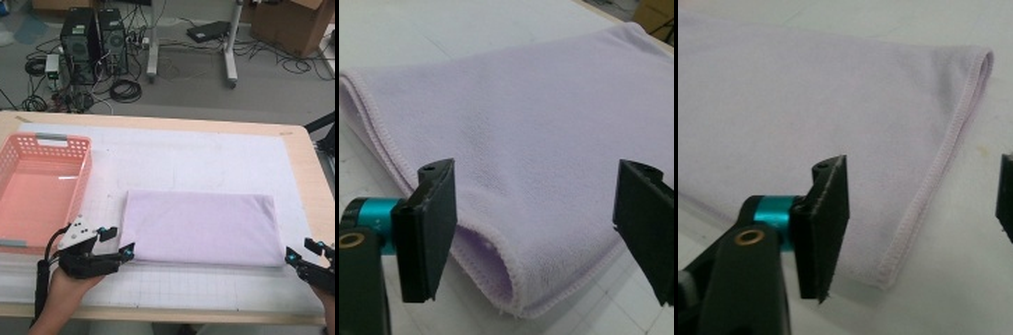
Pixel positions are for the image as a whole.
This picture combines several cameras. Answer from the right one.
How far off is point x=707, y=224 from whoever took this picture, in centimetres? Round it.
19 cm

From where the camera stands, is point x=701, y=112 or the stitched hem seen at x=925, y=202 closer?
the stitched hem seen at x=925, y=202

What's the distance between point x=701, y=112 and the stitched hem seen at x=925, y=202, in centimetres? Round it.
20 cm

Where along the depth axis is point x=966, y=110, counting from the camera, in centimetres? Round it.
21 cm

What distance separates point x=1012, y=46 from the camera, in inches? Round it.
10 in

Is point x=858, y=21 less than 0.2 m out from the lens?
no

